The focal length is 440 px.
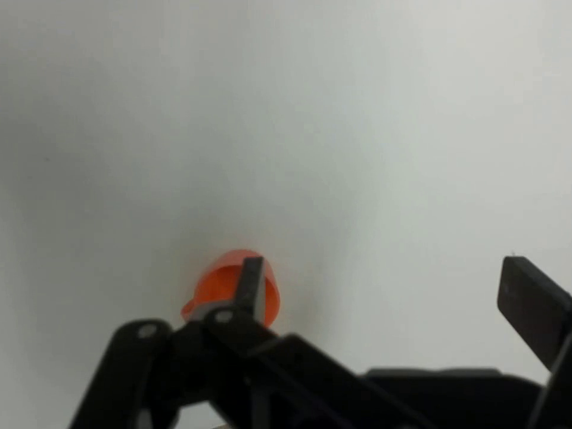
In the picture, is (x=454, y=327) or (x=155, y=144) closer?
(x=155, y=144)

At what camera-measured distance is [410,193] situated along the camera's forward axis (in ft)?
0.996

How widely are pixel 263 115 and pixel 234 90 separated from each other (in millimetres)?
25

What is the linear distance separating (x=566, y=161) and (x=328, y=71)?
173 mm

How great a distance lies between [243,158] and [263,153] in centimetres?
1.4

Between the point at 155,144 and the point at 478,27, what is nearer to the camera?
the point at 478,27

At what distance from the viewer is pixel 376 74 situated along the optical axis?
0.905 ft

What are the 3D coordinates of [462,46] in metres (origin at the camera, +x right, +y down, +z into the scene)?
(0.109, -0.104, 0.268)

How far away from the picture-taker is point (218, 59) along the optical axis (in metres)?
0.277

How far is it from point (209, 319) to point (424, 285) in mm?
248

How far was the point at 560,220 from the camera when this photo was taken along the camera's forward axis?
0.307 m

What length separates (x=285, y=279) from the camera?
330 millimetres

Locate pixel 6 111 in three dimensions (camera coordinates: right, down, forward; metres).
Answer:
(-0.192, -0.071, 0.306)

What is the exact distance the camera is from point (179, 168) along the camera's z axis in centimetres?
30.4

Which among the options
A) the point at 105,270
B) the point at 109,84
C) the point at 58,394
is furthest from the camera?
the point at 58,394

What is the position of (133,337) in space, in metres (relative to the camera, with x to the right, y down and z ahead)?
(-0.037, 0.030, 0.106)

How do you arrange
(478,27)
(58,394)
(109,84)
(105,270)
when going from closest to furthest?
(478,27) → (109,84) → (105,270) → (58,394)

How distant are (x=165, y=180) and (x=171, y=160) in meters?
0.016

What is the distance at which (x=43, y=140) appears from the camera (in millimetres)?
309

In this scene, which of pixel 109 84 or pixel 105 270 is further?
pixel 105 270

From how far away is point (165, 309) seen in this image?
1.130 feet

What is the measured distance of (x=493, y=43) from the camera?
0.267m
